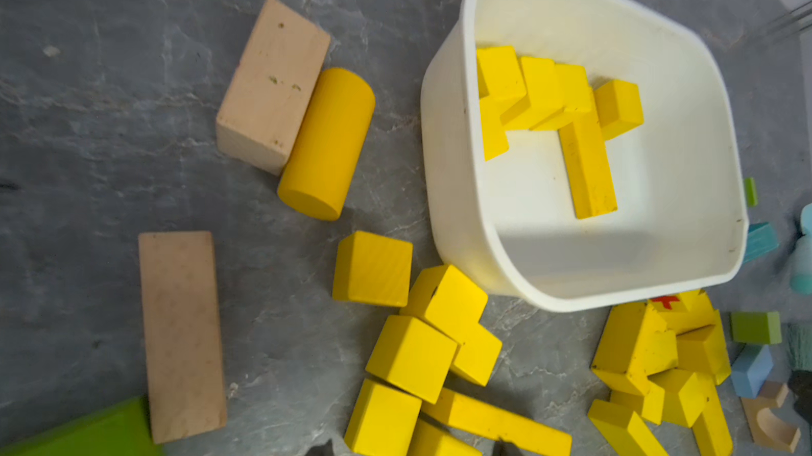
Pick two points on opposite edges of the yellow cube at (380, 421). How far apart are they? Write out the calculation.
Physical span ≈ 3.1 cm
Endpoints: (353, 412), (412, 433)
Span in pixels = sqrt((412 - 353)^2 + (433 - 412)^2) = 63 px
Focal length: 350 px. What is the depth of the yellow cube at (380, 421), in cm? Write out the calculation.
Distance = focal length * physical span / span in pixels = 350 * 3.1 / 63 = 17.2 cm
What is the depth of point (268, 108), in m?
0.142
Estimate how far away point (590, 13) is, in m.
0.201
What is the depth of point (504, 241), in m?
0.231
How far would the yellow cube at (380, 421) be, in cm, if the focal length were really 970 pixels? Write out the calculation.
Distance = focal length * physical span / span in pixels = 970 * 3.1 / 63 = 47.7 cm
